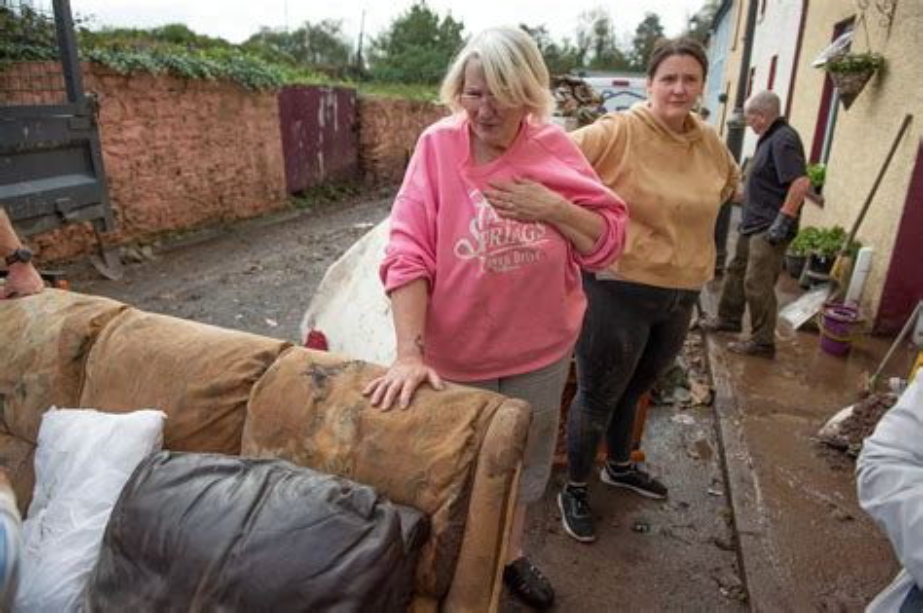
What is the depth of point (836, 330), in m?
4.664
